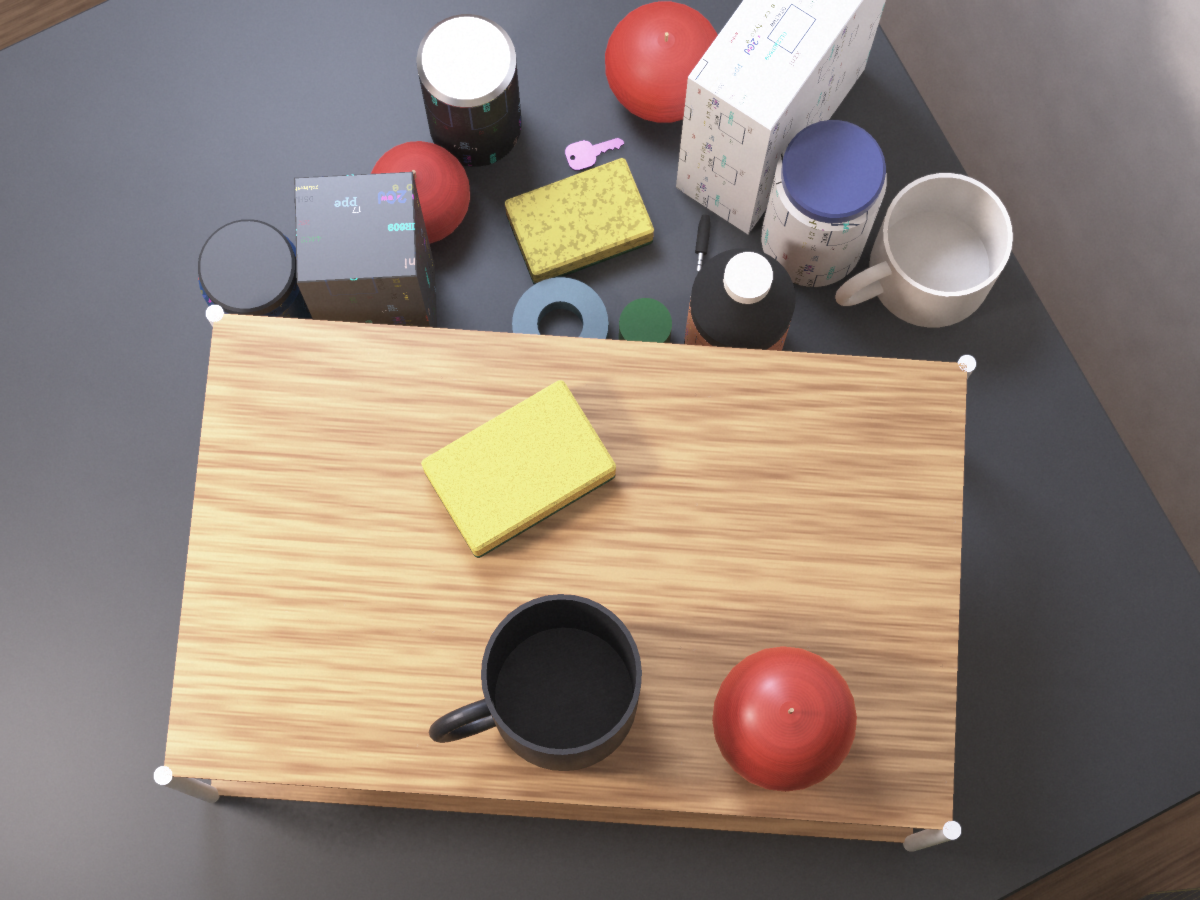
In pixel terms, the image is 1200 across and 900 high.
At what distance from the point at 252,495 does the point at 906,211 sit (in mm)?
510

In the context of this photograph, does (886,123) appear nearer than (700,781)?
No

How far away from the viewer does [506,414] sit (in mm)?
1321

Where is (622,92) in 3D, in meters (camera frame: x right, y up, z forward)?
(0.016, 0.248, 1.524)

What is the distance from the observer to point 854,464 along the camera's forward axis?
4.406ft

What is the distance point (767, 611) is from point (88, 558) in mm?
485

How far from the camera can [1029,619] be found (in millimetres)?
1493

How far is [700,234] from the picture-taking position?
154.5cm

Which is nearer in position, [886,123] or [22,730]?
[22,730]

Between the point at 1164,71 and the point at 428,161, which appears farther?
the point at 1164,71

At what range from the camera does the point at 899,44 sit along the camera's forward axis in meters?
2.188

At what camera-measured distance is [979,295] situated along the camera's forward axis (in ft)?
4.879

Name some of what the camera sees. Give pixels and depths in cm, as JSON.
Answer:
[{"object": "box", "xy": [766, 95], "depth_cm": 135.9}]

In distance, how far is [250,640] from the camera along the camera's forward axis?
1.318m

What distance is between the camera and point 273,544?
1331 mm

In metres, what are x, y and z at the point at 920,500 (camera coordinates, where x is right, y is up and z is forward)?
(0.195, -0.031, 1.338)

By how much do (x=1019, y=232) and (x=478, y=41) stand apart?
0.824 meters

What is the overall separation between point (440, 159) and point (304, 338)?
206mm
